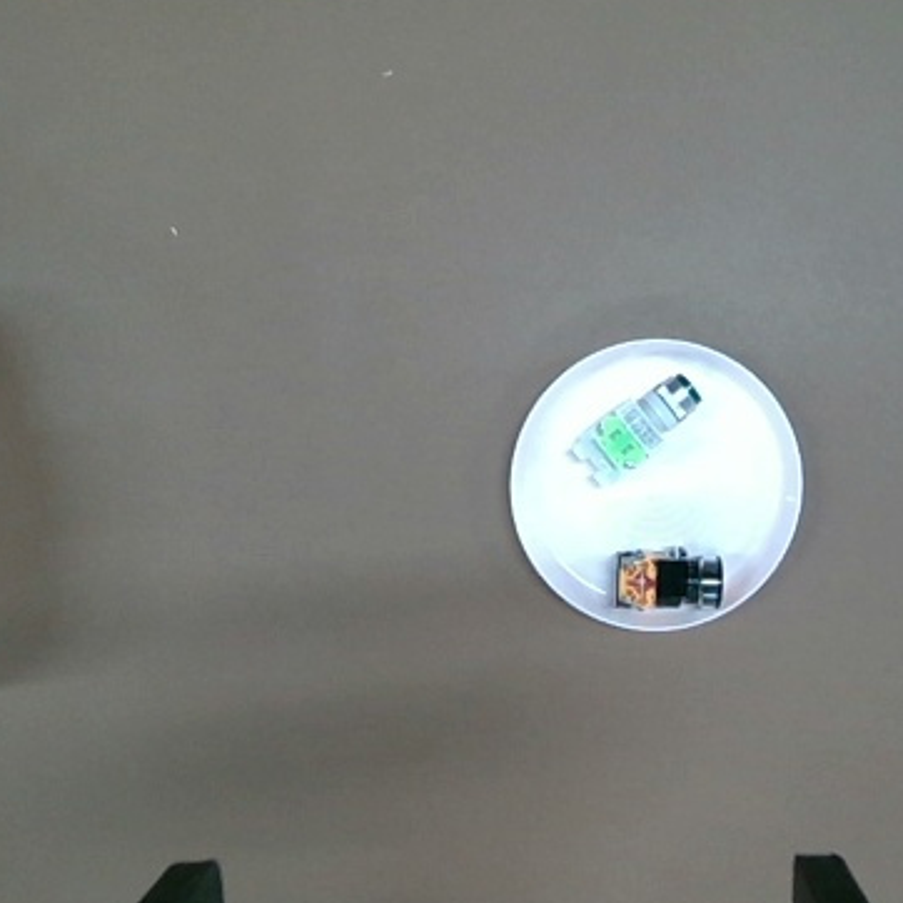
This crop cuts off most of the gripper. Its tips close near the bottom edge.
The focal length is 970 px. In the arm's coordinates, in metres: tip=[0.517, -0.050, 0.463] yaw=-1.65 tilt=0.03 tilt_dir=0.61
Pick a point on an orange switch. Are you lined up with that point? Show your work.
Orange switch: pixel (662, 579)
Where the gripper would land: (561, 549)
Gap right in the picture ≈ 0.064 m
Gap up in the picture ≈ -0.017 m
Picture right, in the arm's axes = (cos(yaw), sin(yaw)) = (cos(-1.65), sin(-1.65)) = (-0.079, -0.997)
Picture up, in the arm's axes = (-sin(yaw), cos(yaw)) = (0.997, -0.079)
Move = gap right × picture right + gap up × picture up = 0.064 × (-0.079, -0.997) + (-0.017) × (0.997, -0.079) = (-0.022, -0.062) m
Goal = tip + move = (0.517, -0.050) + (-0.022, -0.062) = (0.495, -0.112) m
Length of the move = √((-0.022)² + (-0.062)²) = 0.066 m
Lined up (within 0.02 m)? 0.066 ≥ 0.02, so no
